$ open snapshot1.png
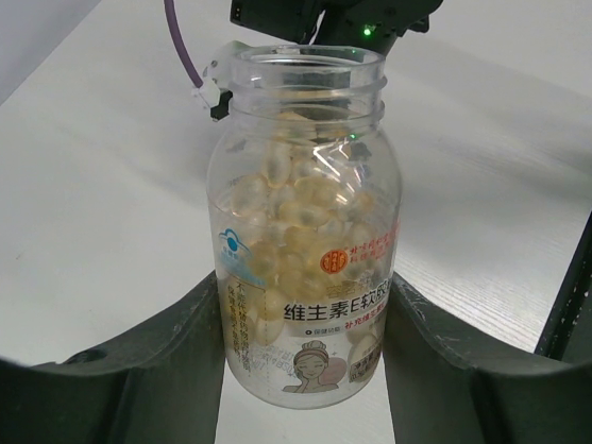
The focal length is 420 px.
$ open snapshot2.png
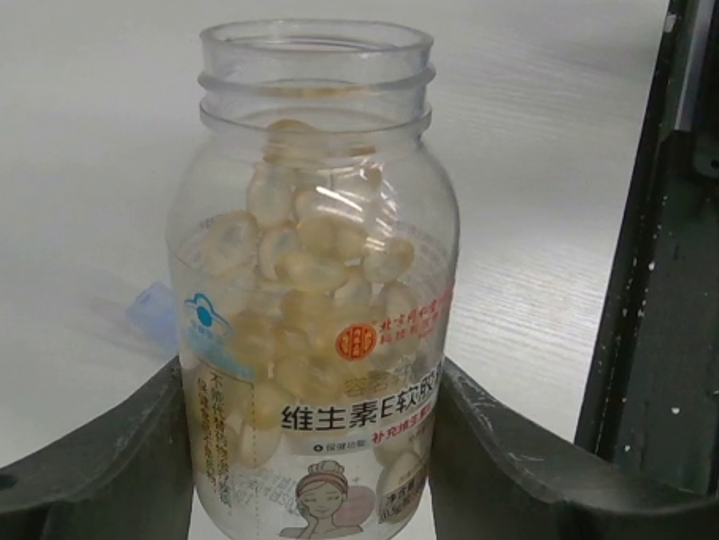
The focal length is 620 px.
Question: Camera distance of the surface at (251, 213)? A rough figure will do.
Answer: 3 inches

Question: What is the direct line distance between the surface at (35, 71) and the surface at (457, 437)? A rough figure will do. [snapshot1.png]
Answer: 27 inches

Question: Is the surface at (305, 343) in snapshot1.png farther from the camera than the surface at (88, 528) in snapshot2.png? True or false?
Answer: true

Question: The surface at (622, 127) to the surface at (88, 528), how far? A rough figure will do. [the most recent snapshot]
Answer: 17 inches

